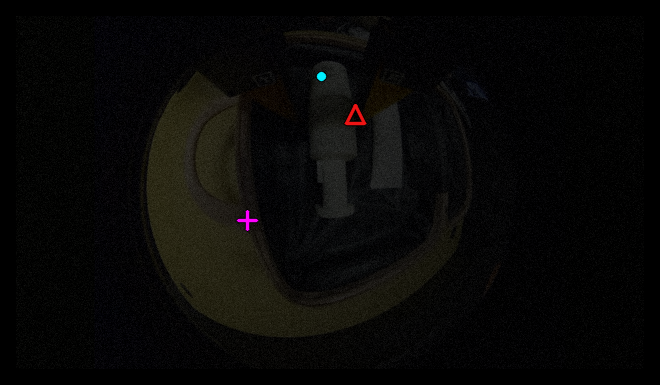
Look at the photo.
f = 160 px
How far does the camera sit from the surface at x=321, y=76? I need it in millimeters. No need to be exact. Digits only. 110
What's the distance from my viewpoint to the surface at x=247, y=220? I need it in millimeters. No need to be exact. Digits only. 94
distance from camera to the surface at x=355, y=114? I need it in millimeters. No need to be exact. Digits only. 122
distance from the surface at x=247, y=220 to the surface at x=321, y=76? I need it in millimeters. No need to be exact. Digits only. 138
